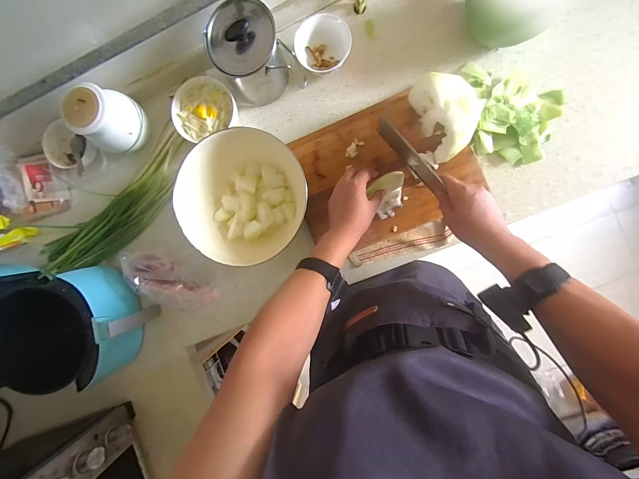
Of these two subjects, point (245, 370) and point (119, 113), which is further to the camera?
point (119, 113)

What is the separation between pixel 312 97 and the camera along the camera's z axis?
626 mm

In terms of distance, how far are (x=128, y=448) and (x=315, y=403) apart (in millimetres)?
687

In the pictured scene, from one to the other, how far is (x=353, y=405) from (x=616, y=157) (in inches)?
28.48

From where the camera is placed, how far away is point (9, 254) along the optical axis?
0.692 m

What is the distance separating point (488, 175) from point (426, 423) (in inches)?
21.17

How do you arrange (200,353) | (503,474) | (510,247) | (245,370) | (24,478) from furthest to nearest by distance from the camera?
1. (200,353)
2. (24,478)
3. (510,247)
4. (245,370)
5. (503,474)

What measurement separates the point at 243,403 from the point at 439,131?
1.902 feet

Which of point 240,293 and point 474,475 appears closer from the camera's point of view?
point 474,475

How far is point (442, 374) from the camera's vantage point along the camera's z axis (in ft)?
0.881

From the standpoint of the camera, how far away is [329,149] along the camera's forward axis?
0.593 metres

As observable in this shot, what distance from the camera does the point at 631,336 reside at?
28.4 centimetres

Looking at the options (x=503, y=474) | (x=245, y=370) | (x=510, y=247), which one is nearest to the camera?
(x=503, y=474)

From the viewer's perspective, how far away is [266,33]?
1.658 ft

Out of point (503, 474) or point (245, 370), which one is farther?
point (245, 370)

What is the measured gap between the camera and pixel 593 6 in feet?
1.840

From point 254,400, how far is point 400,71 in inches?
26.46

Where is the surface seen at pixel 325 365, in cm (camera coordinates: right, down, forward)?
(0.9, 18.3, 40.3)

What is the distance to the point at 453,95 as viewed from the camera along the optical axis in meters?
0.489

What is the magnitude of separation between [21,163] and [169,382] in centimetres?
65.2

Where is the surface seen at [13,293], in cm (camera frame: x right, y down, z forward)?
(-65.3, 11.5, 59.3)

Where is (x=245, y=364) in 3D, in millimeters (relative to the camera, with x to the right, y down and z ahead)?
(-78, 132, 292)

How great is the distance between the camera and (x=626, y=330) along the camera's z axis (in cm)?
28.9
